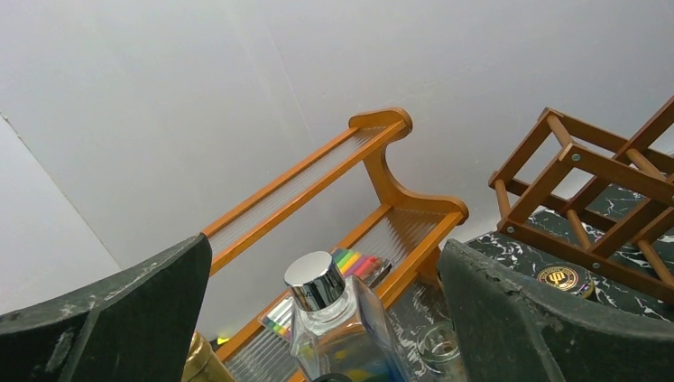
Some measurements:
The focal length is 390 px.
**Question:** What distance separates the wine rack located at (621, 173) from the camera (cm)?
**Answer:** 38.9 centimeters

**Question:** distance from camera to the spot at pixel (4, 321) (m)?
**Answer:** 0.073 meters

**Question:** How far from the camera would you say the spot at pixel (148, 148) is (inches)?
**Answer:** 24.7 inches

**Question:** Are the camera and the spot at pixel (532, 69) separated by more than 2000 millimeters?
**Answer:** Nope

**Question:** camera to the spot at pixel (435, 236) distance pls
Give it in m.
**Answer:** 0.485 meters

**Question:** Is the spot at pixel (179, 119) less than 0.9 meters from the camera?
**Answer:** Yep

